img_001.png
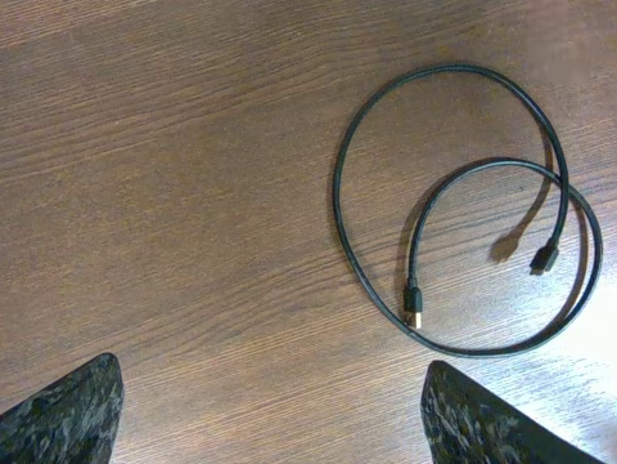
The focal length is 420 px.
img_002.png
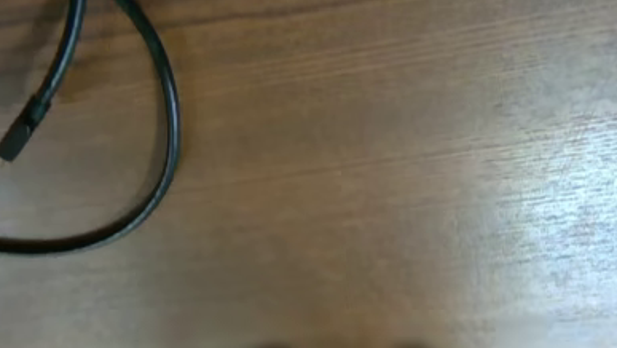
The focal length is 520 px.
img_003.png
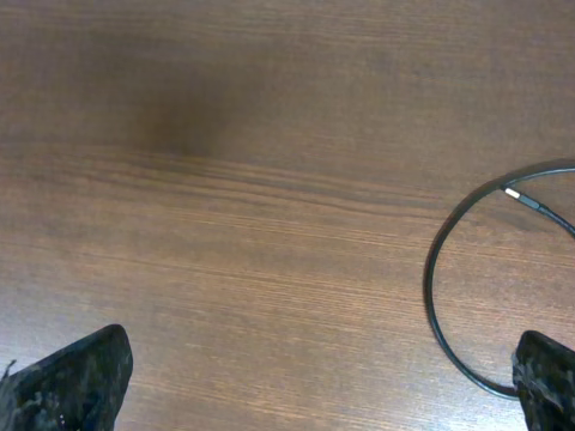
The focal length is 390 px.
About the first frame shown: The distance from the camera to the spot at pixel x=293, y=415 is 0.339 m.
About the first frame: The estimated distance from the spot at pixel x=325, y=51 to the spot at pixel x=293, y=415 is 0.300 m.
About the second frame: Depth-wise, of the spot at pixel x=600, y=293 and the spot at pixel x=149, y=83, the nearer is the spot at pixel x=149, y=83.
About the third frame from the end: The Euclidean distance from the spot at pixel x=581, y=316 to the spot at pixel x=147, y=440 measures 0.377 m.
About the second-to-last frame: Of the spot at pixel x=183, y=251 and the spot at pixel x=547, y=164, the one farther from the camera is the spot at pixel x=183, y=251.
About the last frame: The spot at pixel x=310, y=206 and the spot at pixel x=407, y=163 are 0.099 m apart.
